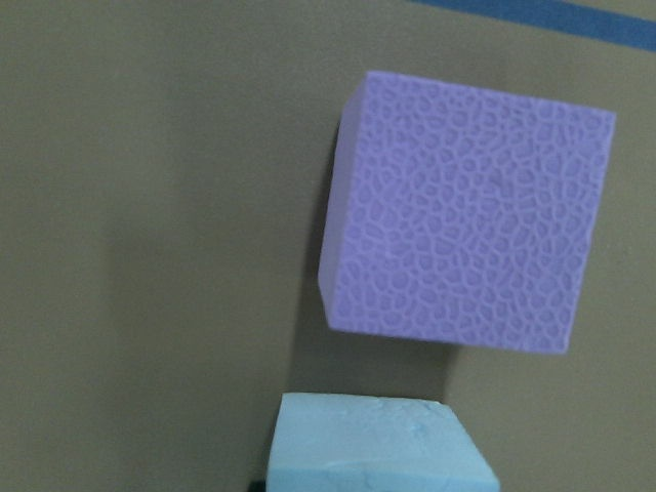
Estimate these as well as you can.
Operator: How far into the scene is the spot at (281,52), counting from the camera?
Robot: 0.160 m.
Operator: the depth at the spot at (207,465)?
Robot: 0.180 m.
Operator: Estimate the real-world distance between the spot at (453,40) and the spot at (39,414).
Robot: 0.200 m.
